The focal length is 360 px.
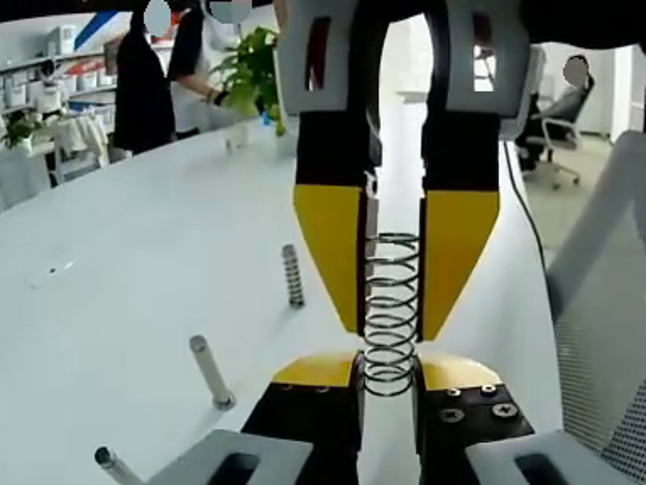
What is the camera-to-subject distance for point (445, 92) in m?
0.090

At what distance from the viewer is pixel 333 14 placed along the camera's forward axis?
9.6 centimetres

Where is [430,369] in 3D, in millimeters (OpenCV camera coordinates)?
(31, 39, 99)

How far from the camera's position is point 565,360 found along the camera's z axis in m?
0.217

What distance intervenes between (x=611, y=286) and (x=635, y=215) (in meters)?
0.060

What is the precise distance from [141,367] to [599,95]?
16.884ft

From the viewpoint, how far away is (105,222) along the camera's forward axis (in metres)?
0.549

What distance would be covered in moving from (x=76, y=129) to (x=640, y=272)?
103.35 inches

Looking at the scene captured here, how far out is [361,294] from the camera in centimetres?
10.1

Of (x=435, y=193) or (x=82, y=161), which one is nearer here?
(x=435, y=193)

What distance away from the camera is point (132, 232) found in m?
0.503

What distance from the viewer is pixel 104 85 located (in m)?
3.102

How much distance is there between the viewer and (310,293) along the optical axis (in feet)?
1.102

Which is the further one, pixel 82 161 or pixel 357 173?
pixel 82 161

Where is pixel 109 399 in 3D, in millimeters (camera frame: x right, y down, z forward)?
(-164, 123, 217)

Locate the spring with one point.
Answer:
(389,303)

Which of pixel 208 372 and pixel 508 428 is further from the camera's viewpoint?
pixel 208 372

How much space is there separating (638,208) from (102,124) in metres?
2.693
